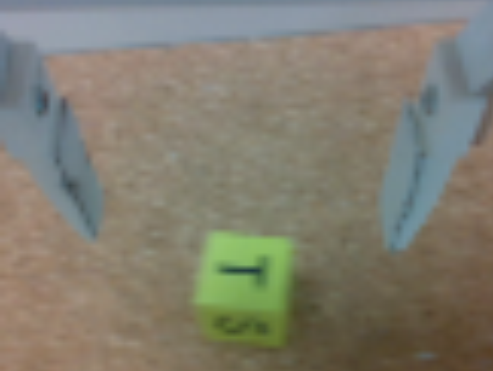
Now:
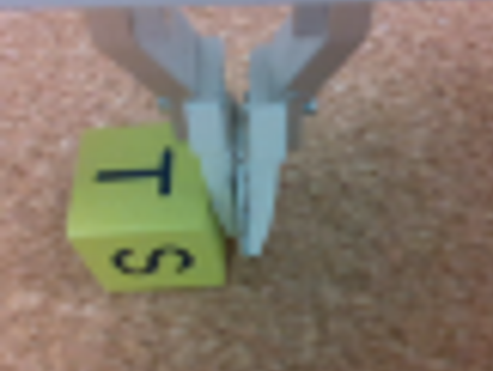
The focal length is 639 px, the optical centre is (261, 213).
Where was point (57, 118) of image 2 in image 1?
out of view
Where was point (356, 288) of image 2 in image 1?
[137, 336]
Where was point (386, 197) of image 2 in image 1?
[163, 274]
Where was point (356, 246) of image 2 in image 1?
[140, 308]
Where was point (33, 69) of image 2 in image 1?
out of view
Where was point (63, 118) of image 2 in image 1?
out of view
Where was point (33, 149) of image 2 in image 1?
out of view
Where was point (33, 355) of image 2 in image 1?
out of view
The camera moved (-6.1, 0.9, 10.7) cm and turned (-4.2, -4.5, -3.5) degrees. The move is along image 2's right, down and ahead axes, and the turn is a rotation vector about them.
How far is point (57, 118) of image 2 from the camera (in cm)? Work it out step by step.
In image 1: out of view, so can't triangulate
Estimated depth ≈ 22.3 cm
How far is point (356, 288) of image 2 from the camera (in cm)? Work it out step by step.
In image 1: (137, 336)
Lens distortion: small
Without the rotation = (137, 336) rotated by (4.2, 4.5, 3.5) degrees = (184, 281)
Disparity in x = 184 - 356 = -172 px
Pixels from centre = 184 - 261 = -77 px
Depth = (focal length × move right - pixels from centre × move ahead) / disparity = (639 × (-6.1) - (-77) × 10.7) / (-172) = (-3897.9 - (-823.9)) / (-172) = -3074 / (-172) = 17.9 cm
